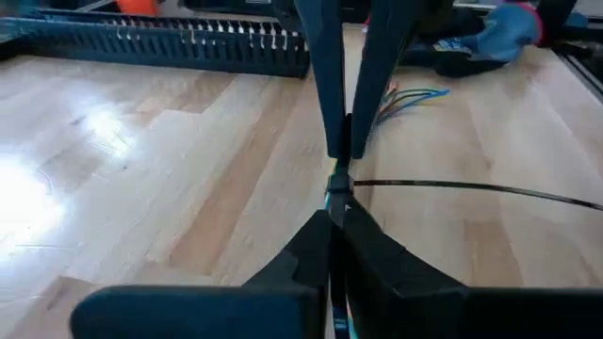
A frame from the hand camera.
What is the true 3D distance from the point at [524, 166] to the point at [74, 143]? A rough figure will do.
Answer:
39 centimeters.
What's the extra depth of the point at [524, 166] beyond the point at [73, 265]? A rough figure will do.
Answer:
7 centimeters.
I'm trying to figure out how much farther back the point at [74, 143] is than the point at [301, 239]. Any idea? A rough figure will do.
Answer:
19 centimeters.
